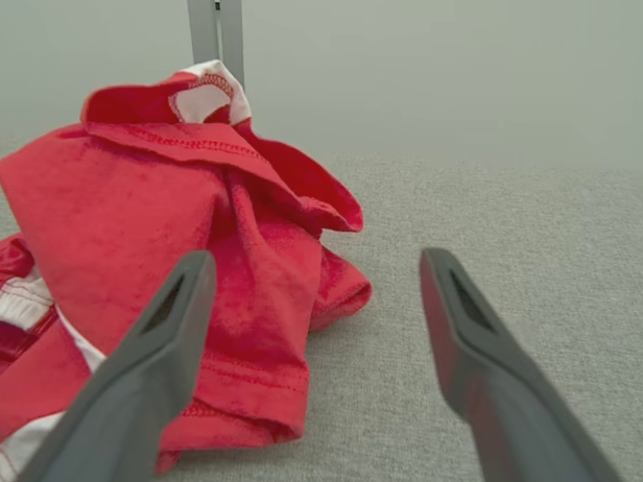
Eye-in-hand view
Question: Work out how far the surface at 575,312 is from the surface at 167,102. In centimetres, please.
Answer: Close to 22.9 centimetres.

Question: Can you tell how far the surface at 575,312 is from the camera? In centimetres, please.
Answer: I'd estimate 27.7 centimetres.

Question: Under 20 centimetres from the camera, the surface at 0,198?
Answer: No

